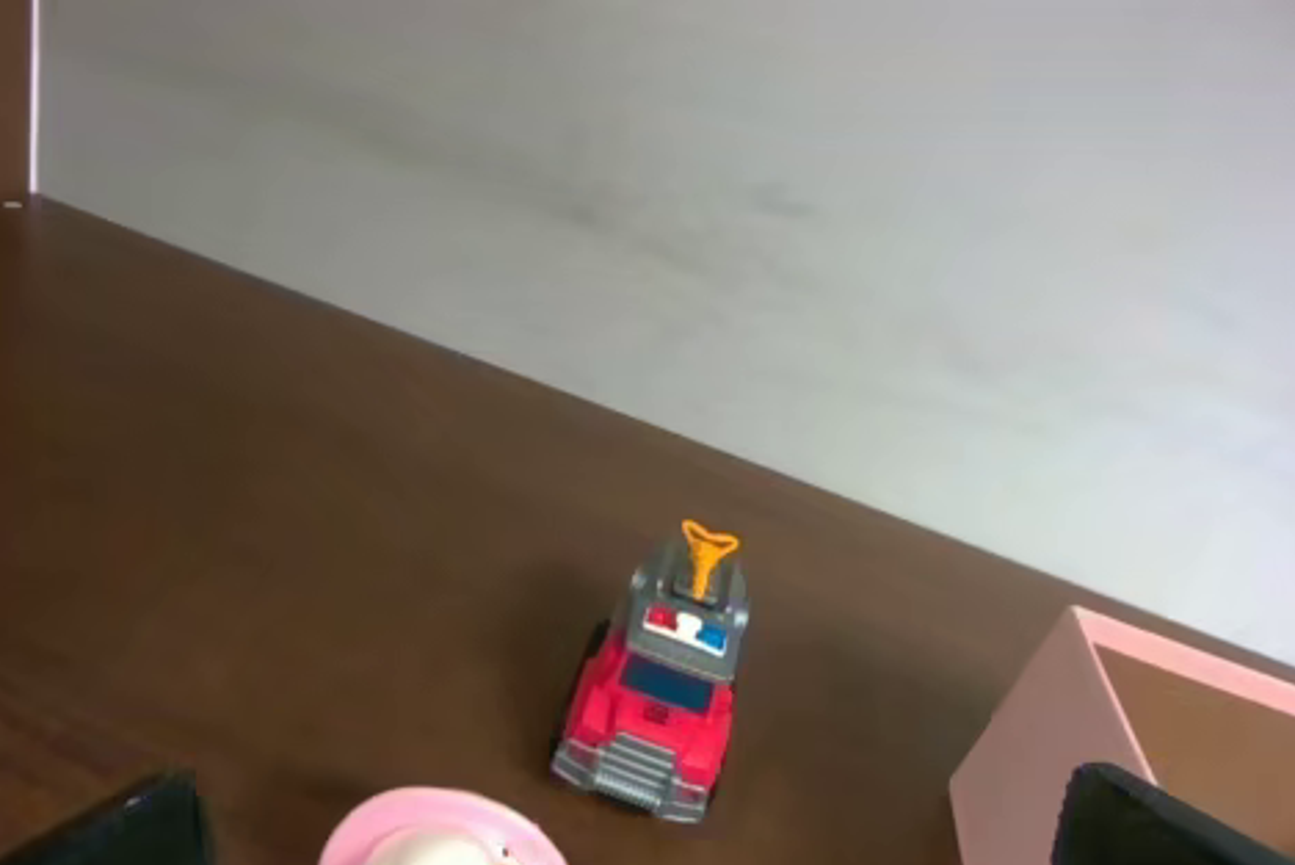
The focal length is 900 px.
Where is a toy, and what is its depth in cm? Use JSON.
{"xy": [641, 747], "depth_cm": 30.8}
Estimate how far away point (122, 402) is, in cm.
45.6
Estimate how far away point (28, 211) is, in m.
0.622
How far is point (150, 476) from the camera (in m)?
0.412
